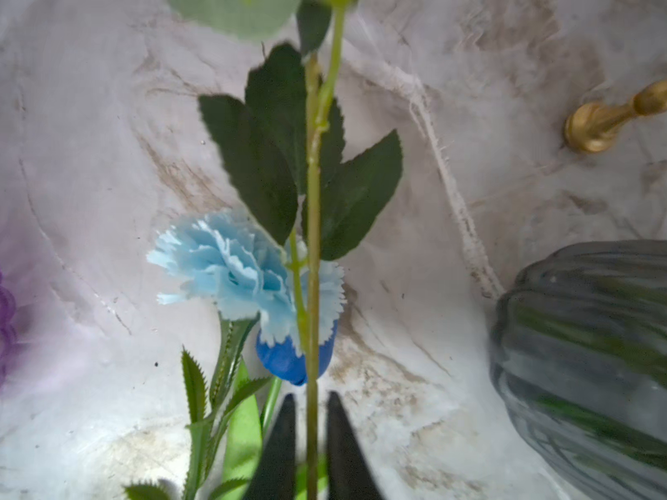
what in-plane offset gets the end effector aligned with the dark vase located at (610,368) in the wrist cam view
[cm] Right: 9.5 centimetres / up: 1.6 centimetres
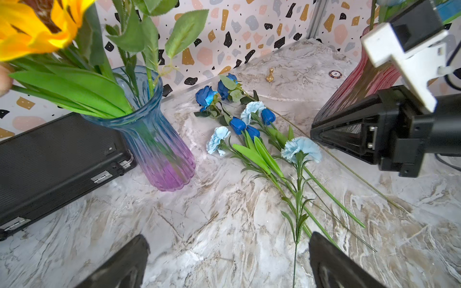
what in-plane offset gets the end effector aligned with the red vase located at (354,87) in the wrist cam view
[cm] Right: 23.6 centimetres / up: 4.9 centimetres
